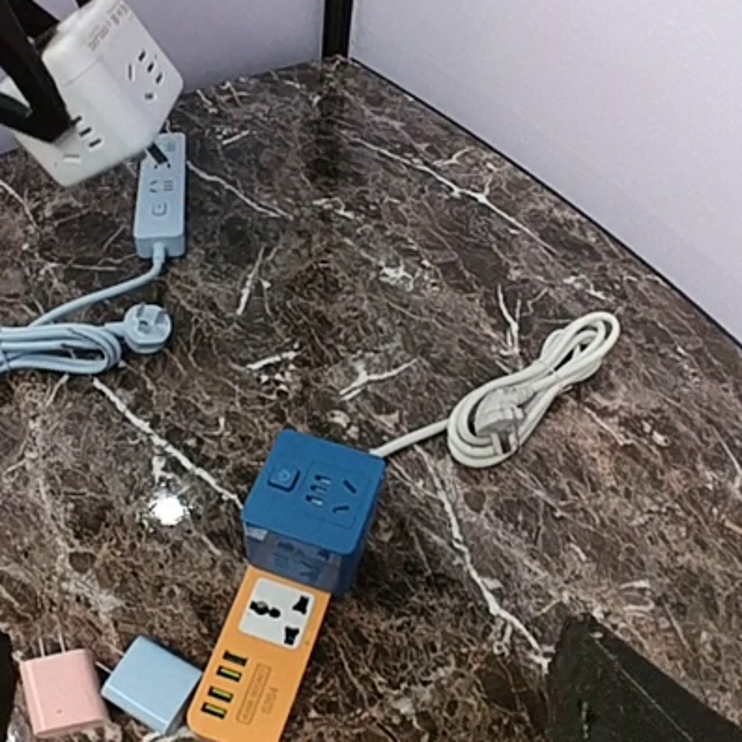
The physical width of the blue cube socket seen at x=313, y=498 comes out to 6.0 centimeters.
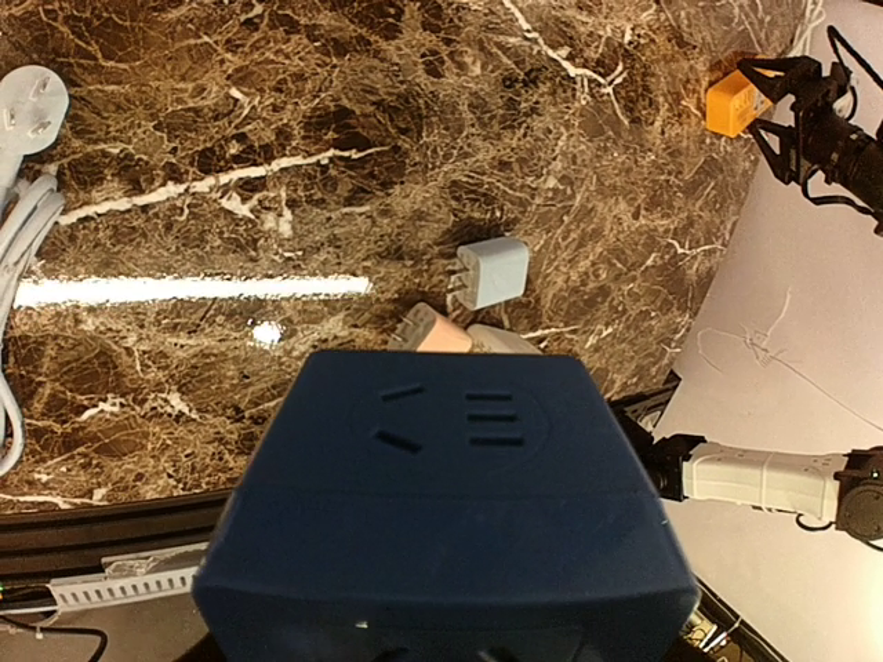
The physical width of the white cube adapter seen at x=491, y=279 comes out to 5.4 centimeters.
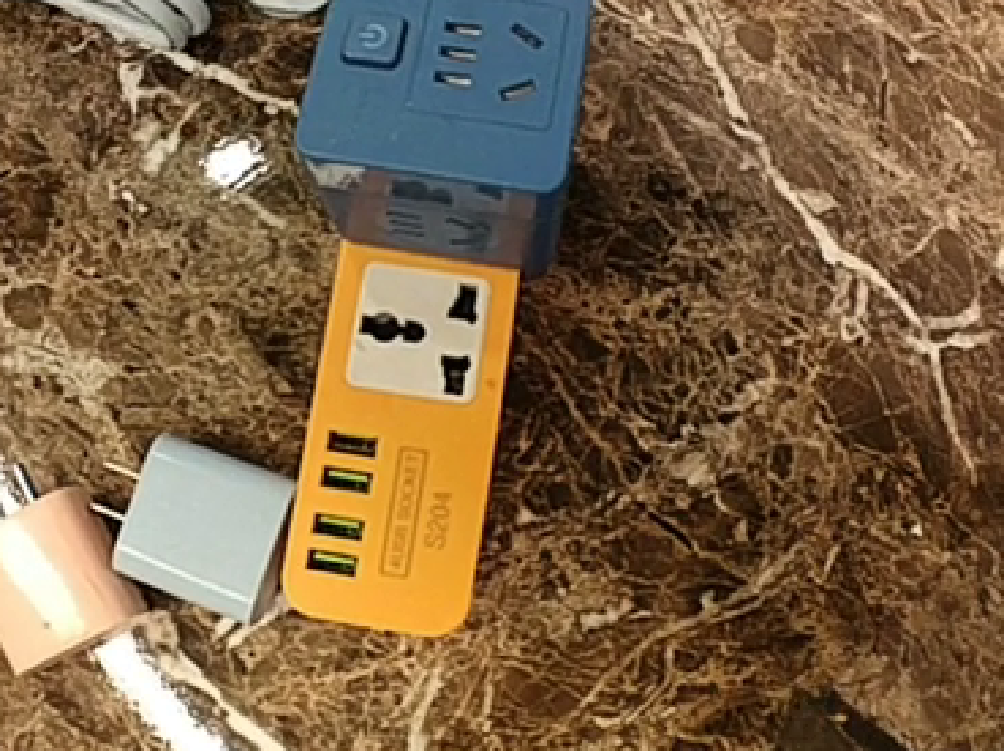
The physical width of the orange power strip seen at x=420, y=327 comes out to 4.8 centimeters.
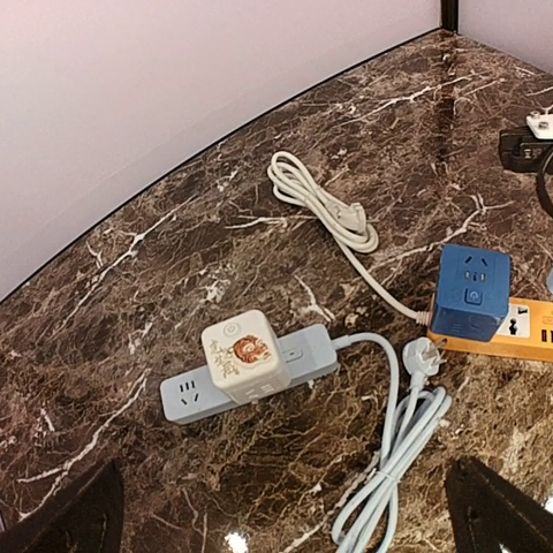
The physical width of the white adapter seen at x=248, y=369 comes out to 5.8 centimeters.
